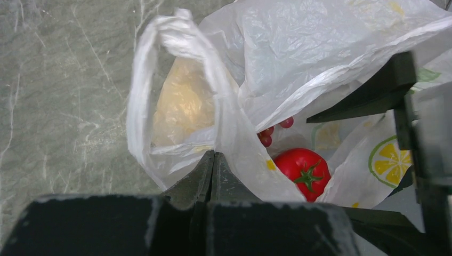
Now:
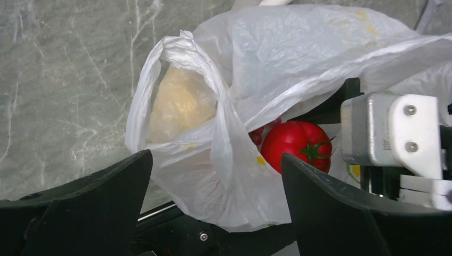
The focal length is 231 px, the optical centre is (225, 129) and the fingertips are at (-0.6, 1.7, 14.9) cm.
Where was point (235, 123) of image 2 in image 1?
[240, 123]
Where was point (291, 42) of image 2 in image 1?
[308, 30]
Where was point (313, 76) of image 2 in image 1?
[335, 65]
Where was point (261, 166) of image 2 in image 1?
[270, 171]
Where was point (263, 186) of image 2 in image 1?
[271, 192]
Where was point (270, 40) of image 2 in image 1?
[284, 29]
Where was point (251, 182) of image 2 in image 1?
[259, 188]
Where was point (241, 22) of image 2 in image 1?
[252, 11]
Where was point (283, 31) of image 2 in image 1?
[298, 17]
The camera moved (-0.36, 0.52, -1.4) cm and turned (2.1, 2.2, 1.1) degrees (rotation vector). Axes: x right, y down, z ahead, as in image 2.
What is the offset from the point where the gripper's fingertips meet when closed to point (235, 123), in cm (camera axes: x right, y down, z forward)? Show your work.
Match in image 1: (240, 123)
Lens distortion: small
Without the rotation = (240, 123) rotated by (-2.1, -2.2, -1.1) degrees = (231, 131)
Parallax in y = 131 - 123 = 8 px, too small to triangulate
Depth ≈ 16.4 cm
Right of the camera = (x - centre x) × depth / focal length = (235 - 225) × 16.4 / 231 = 0.7 cm
Down from the camera = (y - centre y) × depth / focal length = (123 - 129) × 16.4 / 231 = -0.4 cm
From the fingertips = (right, down, depth) - fingertips = (0.7, -0.4, 16.4) - (-0.6, 1.7, 14.9) = (1.3, -2.1, 1.5) cm
Between the fingers? no
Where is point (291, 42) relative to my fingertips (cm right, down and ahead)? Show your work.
Match in image 1: (308, 30)
Lens distortion: small
Without the rotation = (308, 30) rotated by (-2.1, -2.2, -1.1) degrees = (295, 40)
Parallax in x = 295 - 291 = 4 px, too small to triangulate
Depth ≈ 21.1 cm
Right of the camera = (x - centre x) × depth / focal length = (291 - 225) × 21.1 / 231 = 6.0 cm
Down from the camera = (y - centre y) × depth / focal length = (42 - 129) × 21.1 / 231 = -7.9 cm
From the fingertips = (right, down, depth) - fingertips = (6.0, -7.9, 21.1) - (-0.6, 1.7, 14.9) = (6.6, -9.6, 6.2) cm
Between the fingers? no
